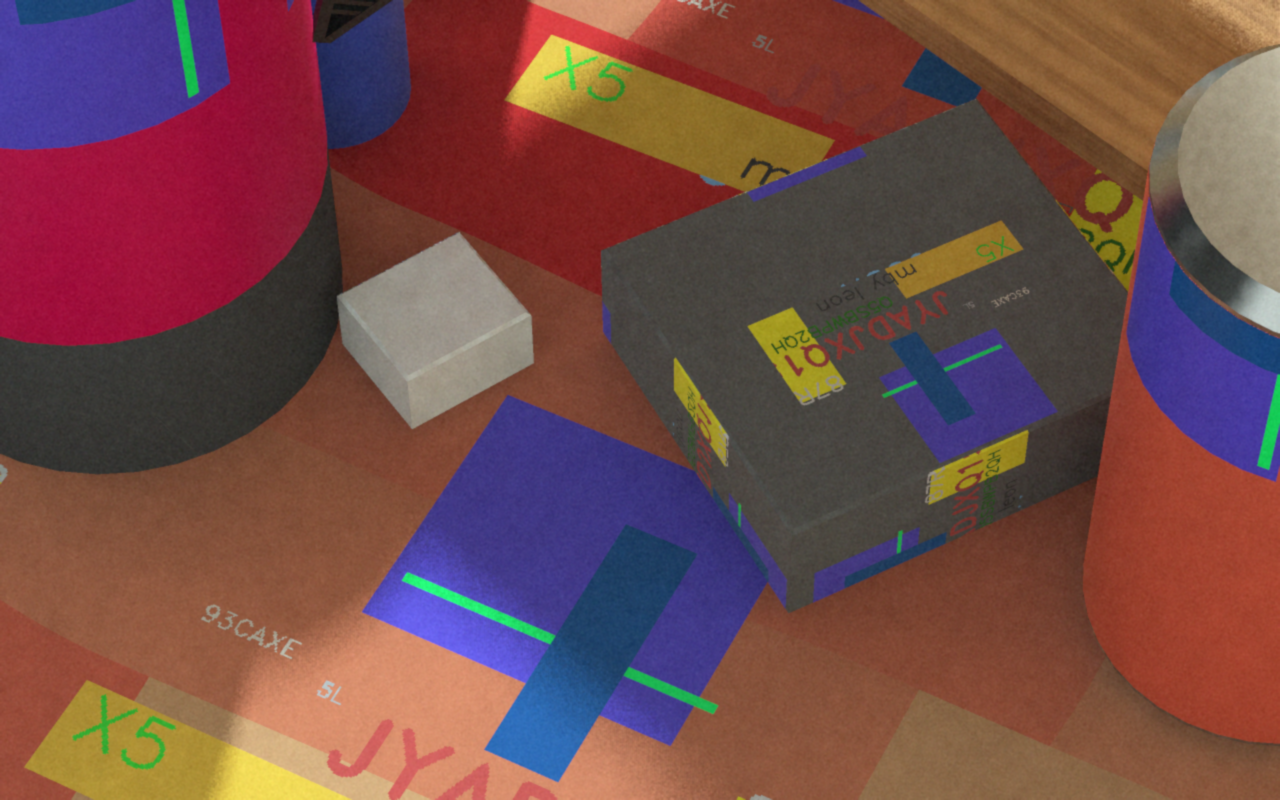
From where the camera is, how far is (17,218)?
0.604m

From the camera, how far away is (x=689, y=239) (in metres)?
0.663

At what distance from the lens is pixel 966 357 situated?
2.116 feet

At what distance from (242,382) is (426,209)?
67 millimetres

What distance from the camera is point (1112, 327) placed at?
649 millimetres

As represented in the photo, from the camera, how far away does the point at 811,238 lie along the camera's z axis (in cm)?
66.3

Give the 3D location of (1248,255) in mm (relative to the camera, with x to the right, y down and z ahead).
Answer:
(94, -22, 536)

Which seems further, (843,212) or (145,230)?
(843,212)

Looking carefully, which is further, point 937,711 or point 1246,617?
point 937,711

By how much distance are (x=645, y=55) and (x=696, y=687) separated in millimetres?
158

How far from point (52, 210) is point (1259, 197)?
0.208 m

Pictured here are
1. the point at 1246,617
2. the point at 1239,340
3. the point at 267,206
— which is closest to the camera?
the point at 1239,340

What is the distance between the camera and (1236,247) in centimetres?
53.7

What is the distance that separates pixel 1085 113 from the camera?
0.705m

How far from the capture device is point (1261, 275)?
1.750ft

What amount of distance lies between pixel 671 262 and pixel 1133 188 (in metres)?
0.105

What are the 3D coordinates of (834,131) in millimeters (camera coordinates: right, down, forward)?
(40, -55, 715)
